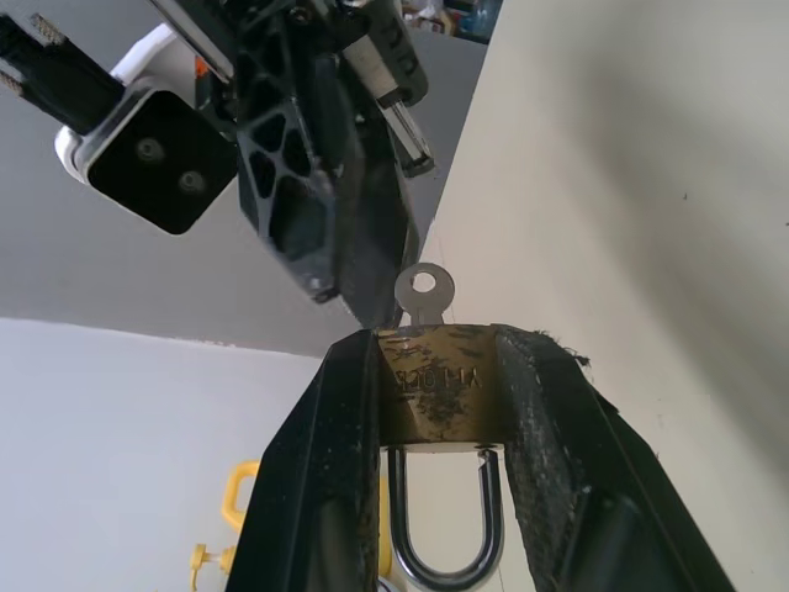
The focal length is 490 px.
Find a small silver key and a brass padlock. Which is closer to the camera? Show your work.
Small silver key: at (424, 290), depth ≈ 10.9 cm
Brass padlock: at (434, 396), depth ≈ 8.6 cm
Compare the depths: 8.6 < 10.9
Answer: brass padlock
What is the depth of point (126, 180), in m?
0.154
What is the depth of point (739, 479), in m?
0.160
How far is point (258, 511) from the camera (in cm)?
6.0
